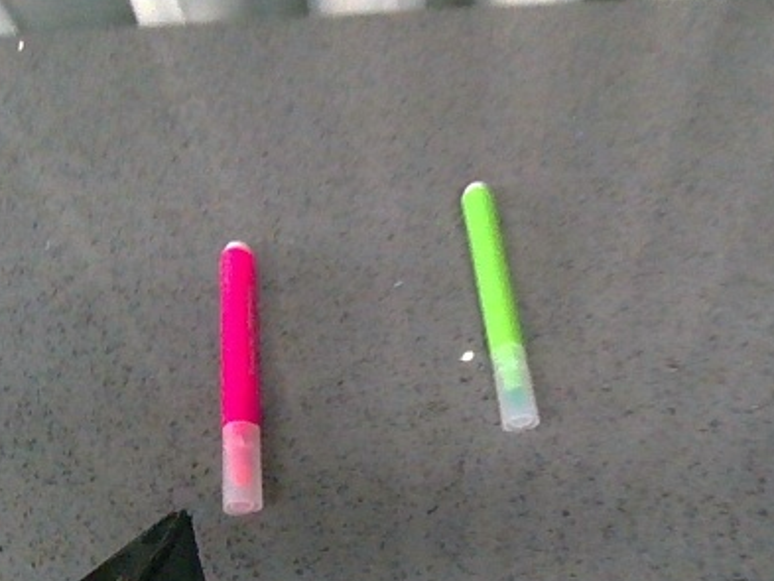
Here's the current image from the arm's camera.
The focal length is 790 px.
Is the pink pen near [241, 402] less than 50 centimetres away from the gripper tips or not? yes
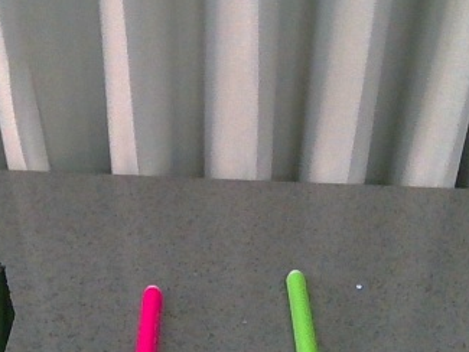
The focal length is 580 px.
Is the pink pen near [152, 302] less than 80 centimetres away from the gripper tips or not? yes
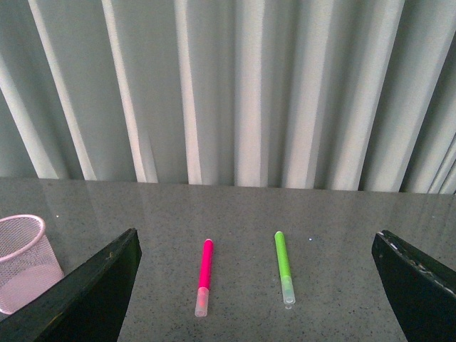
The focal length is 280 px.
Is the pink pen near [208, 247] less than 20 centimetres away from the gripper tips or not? no
